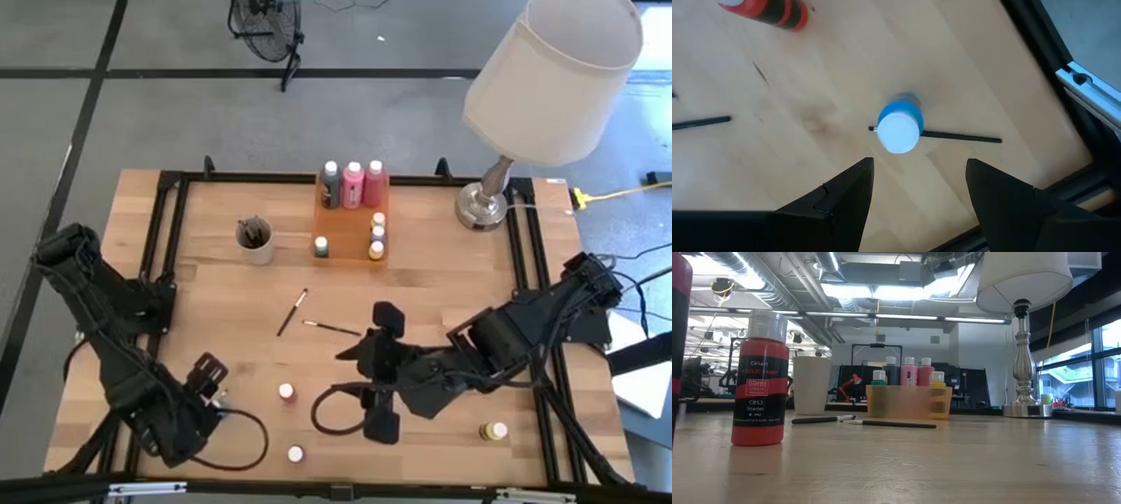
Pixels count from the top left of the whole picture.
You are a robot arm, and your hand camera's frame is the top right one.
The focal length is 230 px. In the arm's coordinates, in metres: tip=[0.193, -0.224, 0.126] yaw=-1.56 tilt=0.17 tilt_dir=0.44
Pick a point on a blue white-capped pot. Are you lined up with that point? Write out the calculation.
Blue white-capped pot: pixel (900, 130)
Where the gripper would land: (918, 147)
Offset right in the image ≈ -0.012 m
Offset up in the image ≈ 0.012 m
Image right, in the arm's axes = (cos(yaw), sin(yaw)) = (cos(-1.56), sin(-1.56)) = (0.011, -1.000)
Image up, in the arm's axes = (-sin(yaw), cos(yaw)) = (1.000, 0.011)
Move = offset right × image right + offset up × image up = -0.012 × (0.011, -1.000) + 0.012 × (1.000, 0.011) = (0.012, 0.012) m
Target = tip + move = (0.193, -0.224) + (0.012, 0.012) = (0.205, -0.212) m
Length of the move = √(0.012² + 0.012²) = 0.017 m
Lined up (within 0.02 m)? 0.017 < 0.02, so yes
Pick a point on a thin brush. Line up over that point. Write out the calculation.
Thin brush: pixel (960, 137)
Where the gripper would land: (918, 147)
Offset right in the image ≈ 0.045 m
Offset up in the image ≈ -0.016 m (measured parallel to the ground, though from here the point appears above the landing spot)
Image right, in the arm's axes = (cos(yaw), sin(yaw)) = (cos(-1.56), sin(-1.56)) = (0.011, -1.000)
Image up, in the arm's axes = (-sin(yaw), cos(yaw)) = (1.000, 0.011)
Move = offset right × image right + offset up × image up = 0.045 × (0.011, -1.000) + (-0.016) × (1.000, 0.011) = (-0.016, -0.045) m
Target = tip + move = (0.193, -0.224) + (-0.016, -0.045) = (0.177, -0.269) m
Length of the move = √((-0.016)² + (-0.045)²) = 0.048 m
Lined up already (within 0.02 m)? 0.048 ≥ 0.02, so no
